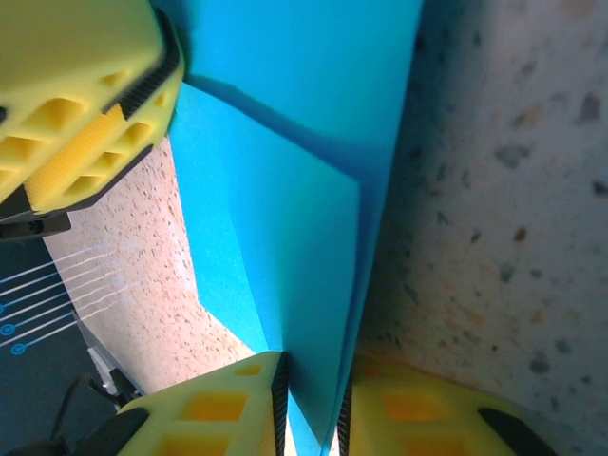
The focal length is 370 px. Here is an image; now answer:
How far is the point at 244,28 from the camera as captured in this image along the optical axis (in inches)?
2.96

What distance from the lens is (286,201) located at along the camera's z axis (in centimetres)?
8.4

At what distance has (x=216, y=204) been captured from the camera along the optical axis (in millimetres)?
111

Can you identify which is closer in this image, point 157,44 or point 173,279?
point 157,44

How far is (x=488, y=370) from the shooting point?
0.221 ft

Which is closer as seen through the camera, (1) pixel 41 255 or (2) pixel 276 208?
(2) pixel 276 208

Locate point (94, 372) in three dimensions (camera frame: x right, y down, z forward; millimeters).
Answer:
(-370, 247, 646)

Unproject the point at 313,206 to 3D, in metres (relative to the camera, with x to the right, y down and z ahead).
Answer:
(0.002, -0.005, 0.077)

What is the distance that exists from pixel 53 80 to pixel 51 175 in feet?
0.142

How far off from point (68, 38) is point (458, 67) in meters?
0.069

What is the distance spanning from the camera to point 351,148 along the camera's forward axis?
6.6 cm

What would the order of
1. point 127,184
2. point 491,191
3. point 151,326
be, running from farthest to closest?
1. point 151,326
2. point 127,184
3. point 491,191

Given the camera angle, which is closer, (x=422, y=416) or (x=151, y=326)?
(x=422, y=416)

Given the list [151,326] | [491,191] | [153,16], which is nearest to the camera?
[491,191]

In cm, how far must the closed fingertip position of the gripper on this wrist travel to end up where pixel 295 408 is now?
1.8

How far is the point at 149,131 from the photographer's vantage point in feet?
0.362

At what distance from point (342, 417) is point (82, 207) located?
10.7 cm

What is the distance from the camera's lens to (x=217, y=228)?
0.386 ft

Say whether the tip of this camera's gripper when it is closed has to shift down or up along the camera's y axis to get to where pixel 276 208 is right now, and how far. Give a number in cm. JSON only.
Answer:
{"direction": "up", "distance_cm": 4.0}

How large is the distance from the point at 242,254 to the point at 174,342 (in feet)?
0.446

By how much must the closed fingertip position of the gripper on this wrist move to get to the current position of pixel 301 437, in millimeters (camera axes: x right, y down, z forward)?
(-2, 25, 13)

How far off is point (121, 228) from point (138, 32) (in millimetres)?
153

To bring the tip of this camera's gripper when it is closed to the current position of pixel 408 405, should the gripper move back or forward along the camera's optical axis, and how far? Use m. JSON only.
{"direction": "back", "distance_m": 0.024}

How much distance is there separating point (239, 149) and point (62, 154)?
0.050m

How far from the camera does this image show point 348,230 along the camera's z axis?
72 millimetres

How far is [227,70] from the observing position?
8.4 cm

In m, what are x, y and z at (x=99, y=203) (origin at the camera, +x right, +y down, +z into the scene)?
(-0.125, -0.017, 0.224)
